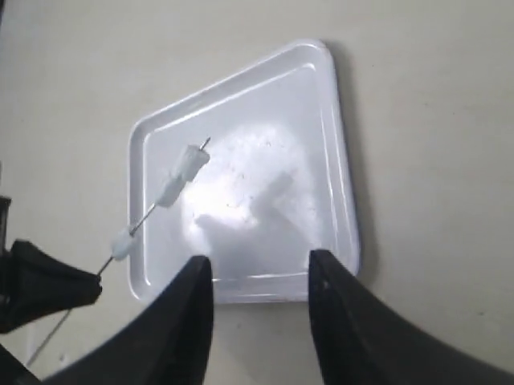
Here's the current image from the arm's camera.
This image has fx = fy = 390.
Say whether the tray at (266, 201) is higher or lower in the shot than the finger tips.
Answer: Higher.
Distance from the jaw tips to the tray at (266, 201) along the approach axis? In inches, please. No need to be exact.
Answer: Approximately 8 inches.
